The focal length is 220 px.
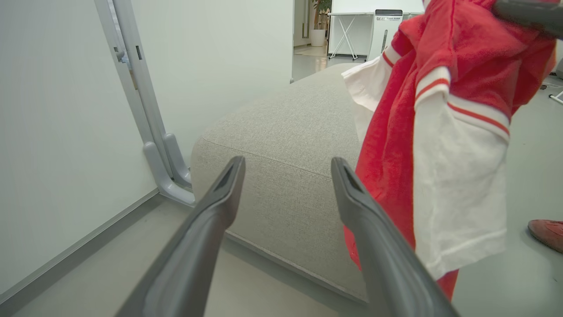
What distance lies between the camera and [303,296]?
472 millimetres

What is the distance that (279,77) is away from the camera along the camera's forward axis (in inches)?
48.60

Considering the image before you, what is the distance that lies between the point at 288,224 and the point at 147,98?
526 millimetres

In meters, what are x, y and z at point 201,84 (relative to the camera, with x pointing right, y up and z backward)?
(-0.280, 0.238, -0.749)

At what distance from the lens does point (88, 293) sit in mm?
470

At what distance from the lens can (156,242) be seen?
592 millimetres

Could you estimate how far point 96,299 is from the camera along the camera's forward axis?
0.459m

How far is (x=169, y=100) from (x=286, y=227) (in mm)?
533

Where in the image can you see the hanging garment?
(439,131)

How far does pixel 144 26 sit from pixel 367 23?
10.939 ft

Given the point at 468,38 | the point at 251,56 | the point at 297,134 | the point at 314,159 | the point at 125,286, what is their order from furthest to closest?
the point at 251,56 → the point at 125,286 → the point at 297,134 → the point at 314,159 → the point at 468,38

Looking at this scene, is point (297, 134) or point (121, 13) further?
point (121, 13)

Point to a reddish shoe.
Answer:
(548, 230)

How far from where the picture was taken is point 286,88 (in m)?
0.662

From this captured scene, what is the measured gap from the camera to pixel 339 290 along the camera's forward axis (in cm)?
39.7

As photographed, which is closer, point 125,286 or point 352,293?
point 352,293

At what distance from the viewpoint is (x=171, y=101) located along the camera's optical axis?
662mm

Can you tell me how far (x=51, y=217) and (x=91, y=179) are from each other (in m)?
0.110

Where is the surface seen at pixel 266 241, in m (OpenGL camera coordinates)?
(-0.030, -0.180, -0.431)

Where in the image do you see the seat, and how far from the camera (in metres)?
(286, 131), 0.420 metres
